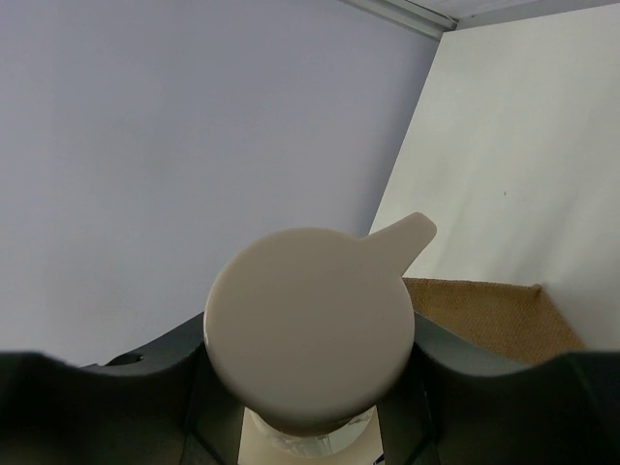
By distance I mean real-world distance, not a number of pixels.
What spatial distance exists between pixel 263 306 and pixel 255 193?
0.589 meters

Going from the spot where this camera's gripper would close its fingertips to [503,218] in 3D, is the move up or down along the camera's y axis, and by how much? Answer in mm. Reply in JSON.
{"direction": "up", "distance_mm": 39}

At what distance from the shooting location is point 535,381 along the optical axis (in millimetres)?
39

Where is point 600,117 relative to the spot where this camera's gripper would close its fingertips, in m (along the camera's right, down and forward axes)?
(0.252, -0.123, 0.178)

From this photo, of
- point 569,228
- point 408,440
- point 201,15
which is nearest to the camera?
point 408,440

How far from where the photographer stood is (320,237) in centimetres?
9.4

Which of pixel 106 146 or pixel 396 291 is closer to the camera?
pixel 396 291

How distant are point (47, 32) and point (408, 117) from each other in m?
0.554

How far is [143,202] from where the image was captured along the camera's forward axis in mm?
625

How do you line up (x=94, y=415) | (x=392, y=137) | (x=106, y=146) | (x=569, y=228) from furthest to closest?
(x=392, y=137), (x=106, y=146), (x=569, y=228), (x=94, y=415)

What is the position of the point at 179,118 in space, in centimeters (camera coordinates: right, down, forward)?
(-20.8, -18.3, 58.7)

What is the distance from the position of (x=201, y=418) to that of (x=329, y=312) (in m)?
0.035

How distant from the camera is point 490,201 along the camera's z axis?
1.409ft

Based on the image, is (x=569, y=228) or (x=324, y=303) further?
(x=569, y=228)

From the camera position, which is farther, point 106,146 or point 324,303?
point 106,146

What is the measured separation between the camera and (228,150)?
622 mm

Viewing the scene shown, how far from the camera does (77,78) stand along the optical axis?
21.12 inches

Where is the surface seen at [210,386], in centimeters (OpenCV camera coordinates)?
(-2.3, 3.3, 8.4)

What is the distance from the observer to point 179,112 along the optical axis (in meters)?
0.584

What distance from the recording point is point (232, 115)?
60.3 centimetres

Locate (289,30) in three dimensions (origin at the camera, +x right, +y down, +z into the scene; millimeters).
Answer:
(-37, -313, 572)

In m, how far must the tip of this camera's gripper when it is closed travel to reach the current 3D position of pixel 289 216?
0.545

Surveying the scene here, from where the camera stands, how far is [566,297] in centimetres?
32.3

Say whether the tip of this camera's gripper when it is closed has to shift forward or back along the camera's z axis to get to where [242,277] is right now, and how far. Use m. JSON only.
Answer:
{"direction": "back", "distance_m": 0.061}

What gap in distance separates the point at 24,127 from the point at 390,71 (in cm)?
56.7

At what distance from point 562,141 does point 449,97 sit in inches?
8.72

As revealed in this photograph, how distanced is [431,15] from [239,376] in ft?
2.177
